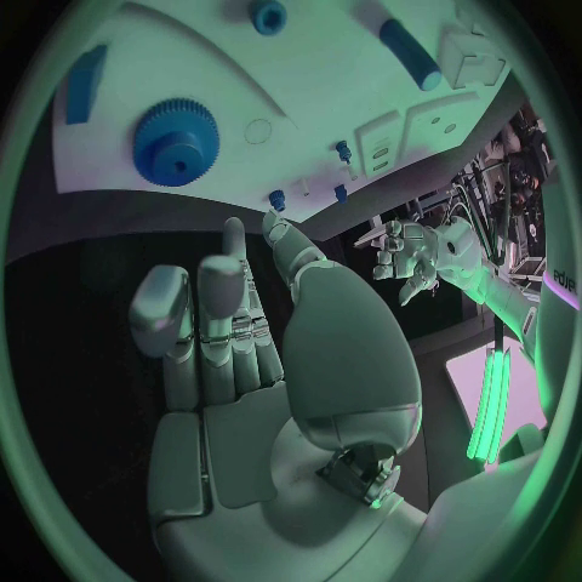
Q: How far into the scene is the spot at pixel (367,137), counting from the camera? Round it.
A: The camera is 5 in from the spot at pixel (367,137).
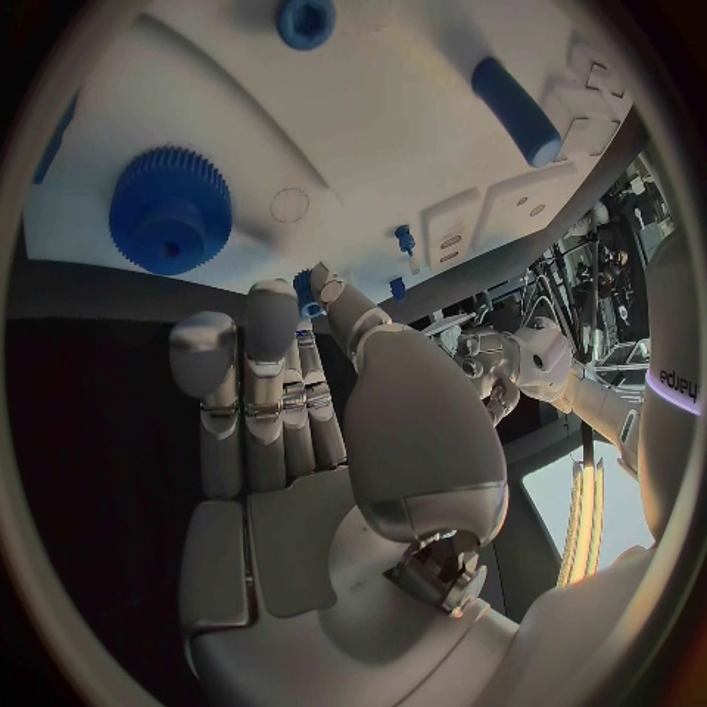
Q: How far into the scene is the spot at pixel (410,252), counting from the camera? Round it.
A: The camera is 6 in from the spot at pixel (410,252).
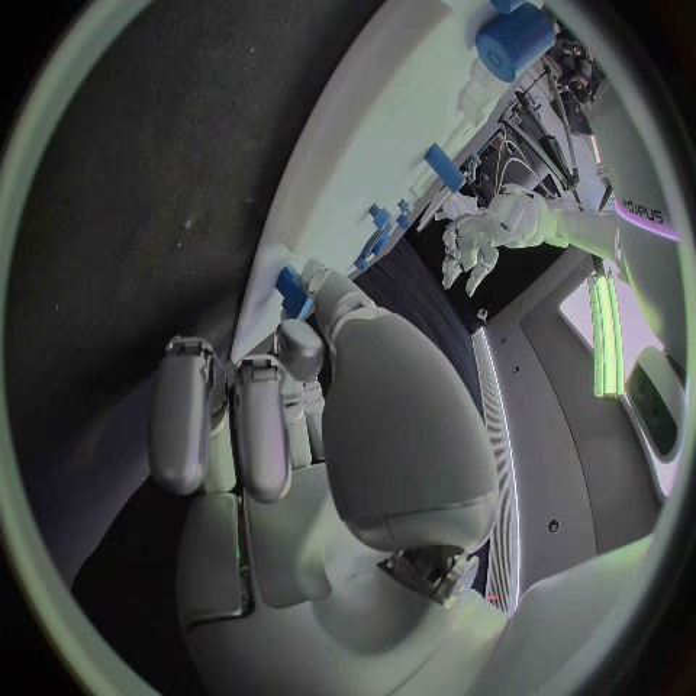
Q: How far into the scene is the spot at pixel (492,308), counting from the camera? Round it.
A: The camera is 95 in from the spot at pixel (492,308).
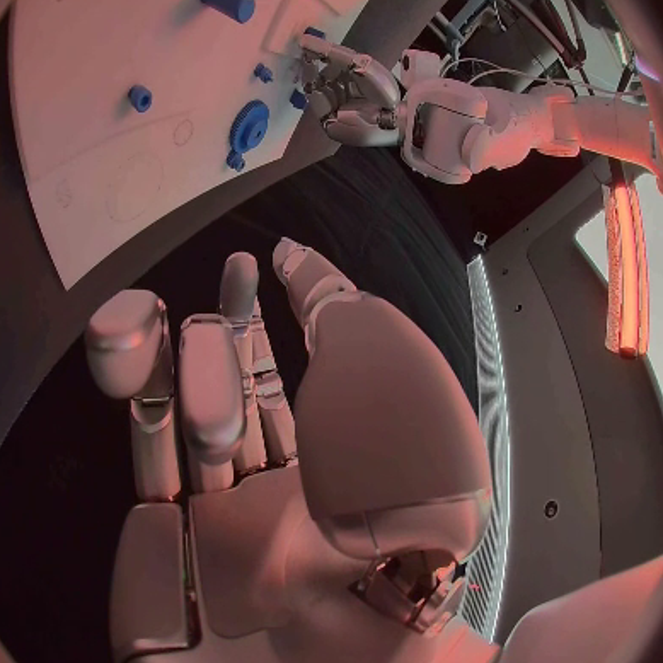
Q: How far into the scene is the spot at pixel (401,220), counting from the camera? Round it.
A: The camera is 68 in from the spot at pixel (401,220).
